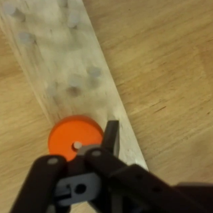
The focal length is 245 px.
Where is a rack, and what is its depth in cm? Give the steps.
Location: (57, 58)
Edge pixels: (32, 89), (103, 53)
Size in pixels = √((103 − 32)² + (89 − 53)²) = 80 px
Physical size ≈ 5.5 cm
Depth = focal length × physical size ÷ size in pixels = 245 × 5.5 ÷ 80 = 16.8 cm
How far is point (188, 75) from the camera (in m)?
0.209
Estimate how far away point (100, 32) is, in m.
0.181
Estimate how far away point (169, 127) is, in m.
0.214
